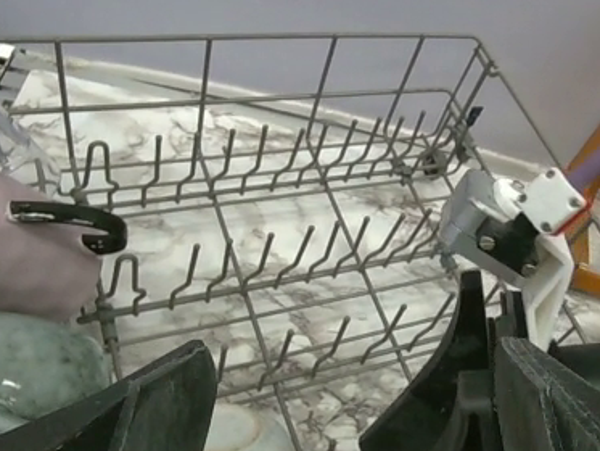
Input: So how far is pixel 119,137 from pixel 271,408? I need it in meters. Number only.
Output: 0.315
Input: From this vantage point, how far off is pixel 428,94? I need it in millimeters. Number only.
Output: 703
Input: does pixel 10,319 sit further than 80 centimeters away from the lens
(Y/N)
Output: N
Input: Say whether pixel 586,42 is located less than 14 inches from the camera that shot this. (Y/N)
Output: N
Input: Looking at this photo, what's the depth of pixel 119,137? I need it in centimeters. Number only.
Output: 65.6
